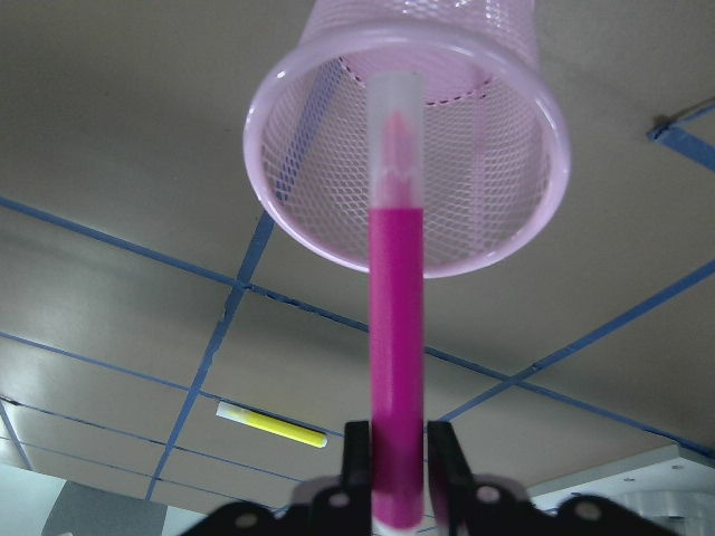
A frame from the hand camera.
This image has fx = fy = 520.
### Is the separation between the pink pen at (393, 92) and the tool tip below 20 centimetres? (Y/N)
Y.

